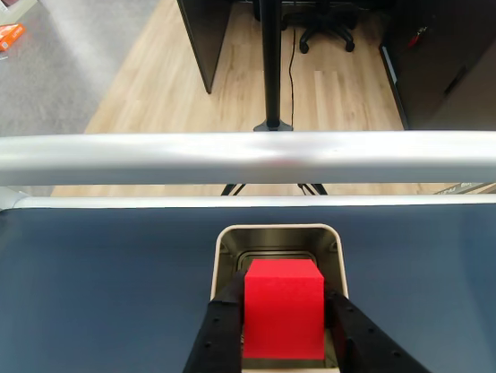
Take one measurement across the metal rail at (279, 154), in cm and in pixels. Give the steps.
Physical span ≈ 4.2 cm
Edges: (279, 132), (279, 183)
Apparent span = 183 - 132 = 51 px
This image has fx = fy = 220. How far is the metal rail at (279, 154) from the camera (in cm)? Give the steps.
Depth = focal length · physical span / apparent span = 220 · 4.2 / 51 = 18.1 cm
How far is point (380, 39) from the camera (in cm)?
176.8
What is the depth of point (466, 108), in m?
1.035
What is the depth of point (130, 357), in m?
0.207
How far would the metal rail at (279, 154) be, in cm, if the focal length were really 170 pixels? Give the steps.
Depth = focal length · physical span / apparent span = 170 · 4.2 / 51 = 14.0 cm
